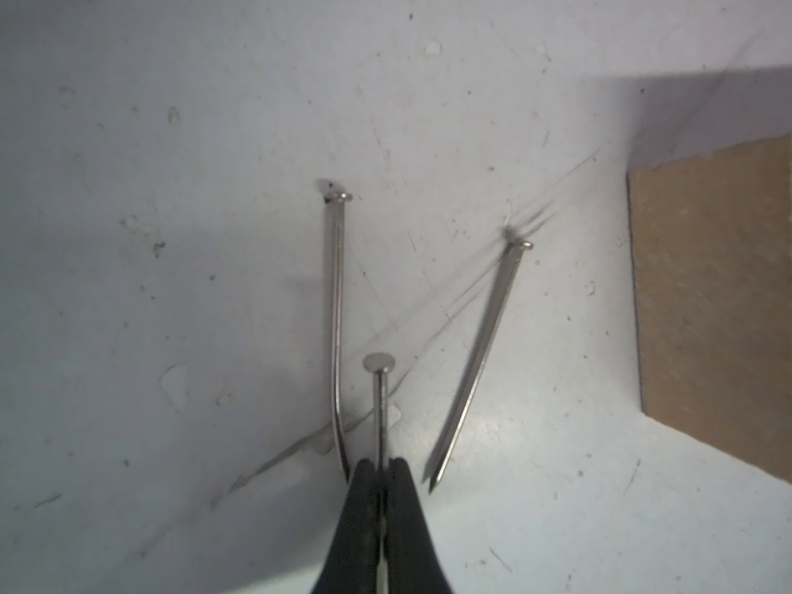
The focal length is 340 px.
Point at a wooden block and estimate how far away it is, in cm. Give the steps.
Pixel: (756, 219)
Edges: (753, 142), (768, 472)
Span in pixels = sqrt((768 - 753)**2 + (472 - 142)**2) = 330 px
Physical span ~ 7.8 cm
Distance = focal length * physical span / span in pixels = 340 * 7.8 / 330 = 8.0 cm
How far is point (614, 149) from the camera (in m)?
0.111
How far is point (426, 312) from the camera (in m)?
0.100
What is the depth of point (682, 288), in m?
0.101
